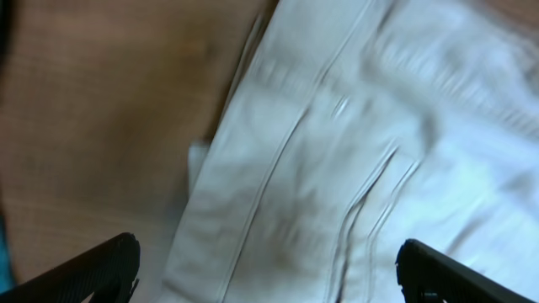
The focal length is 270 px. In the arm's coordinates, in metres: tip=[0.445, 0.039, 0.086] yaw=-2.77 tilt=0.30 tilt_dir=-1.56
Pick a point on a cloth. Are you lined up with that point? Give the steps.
Cloth: at (373, 152)
Going straight down, the gripper lands at: (253, 178)
Offset right in the picture ≈ 0.084 m
Offset up in the picture ≈ 0.018 m
Picture right, in the arm's axes = (cos(yaw), sin(yaw)) = (cos(-2.77), sin(-2.77)) = (-0.932, -0.363)
Picture up, in the arm's axes = (-sin(yaw), cos(yaw)) = (0.363, -0.932)
Move = offset right · picture right + offset up · picture up = 0.084 · (-0.932, -0.363) + 0.018 · (0.363, -0.932) = (-0.072, -0.047) m
Goal = tip + move = (0.445, 0.039) + (-0.072, -0.047) = (0.373, -0.008) m
Length of the move = √((-0.072)² + (-0.047)²) = 0.086 m
Lined up (within 0.02 m)? 0.086 ≥ 0.02, so no
